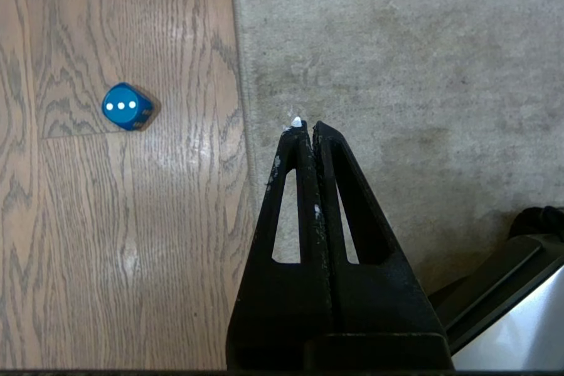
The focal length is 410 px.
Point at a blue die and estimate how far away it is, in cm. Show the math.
Location: (126, 105)
Edge pixels: (114, 123), (138, 92)
Size in pixels = sqrt((138 - 114)^2 + (123 - 92)^2) = 39 px
Physical size ≈ 5.0 cm
Distance = focal length * physical size / size in pixels = 410 * 5.0 / 39 = 52.6 cm
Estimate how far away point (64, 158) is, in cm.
57.2
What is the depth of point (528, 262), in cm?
34.7
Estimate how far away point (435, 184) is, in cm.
56.0
